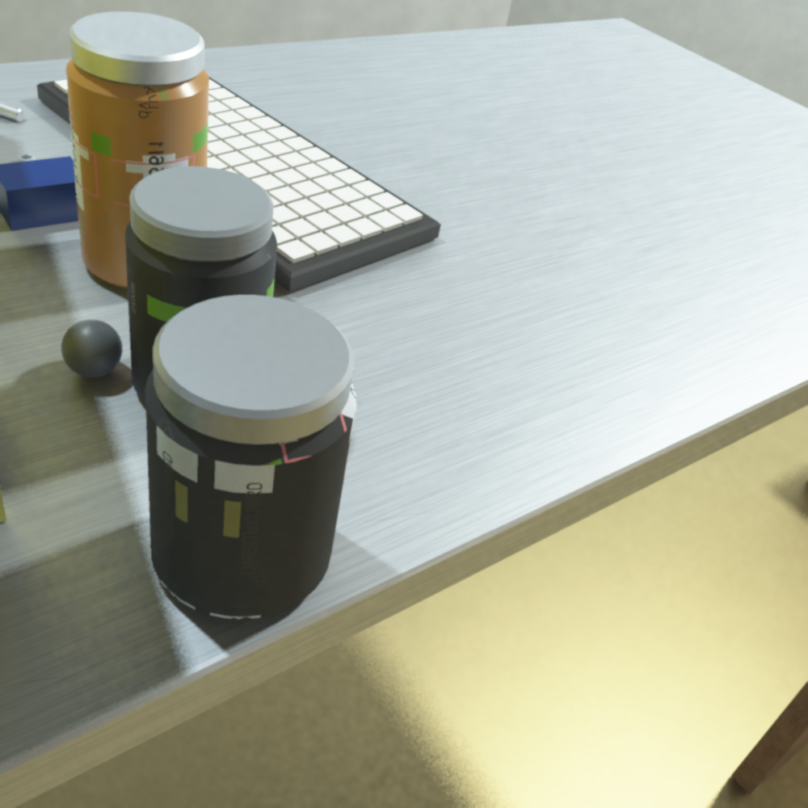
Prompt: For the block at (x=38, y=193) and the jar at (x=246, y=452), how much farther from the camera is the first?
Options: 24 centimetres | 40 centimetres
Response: 24 centimetres

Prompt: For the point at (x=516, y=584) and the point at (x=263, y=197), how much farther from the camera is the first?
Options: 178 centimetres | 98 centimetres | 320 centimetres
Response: 98 centimetres

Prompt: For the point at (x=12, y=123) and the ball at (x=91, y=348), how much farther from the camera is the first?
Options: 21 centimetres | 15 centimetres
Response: 21 centimetres

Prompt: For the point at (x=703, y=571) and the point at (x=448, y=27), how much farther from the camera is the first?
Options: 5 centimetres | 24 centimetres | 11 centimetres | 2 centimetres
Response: 24 centimetres

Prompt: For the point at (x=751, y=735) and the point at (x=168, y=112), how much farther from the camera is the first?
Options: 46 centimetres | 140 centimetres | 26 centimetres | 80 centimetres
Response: 80 centimetres

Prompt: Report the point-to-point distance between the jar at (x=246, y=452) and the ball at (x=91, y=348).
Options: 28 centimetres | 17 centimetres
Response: 17 centimetres

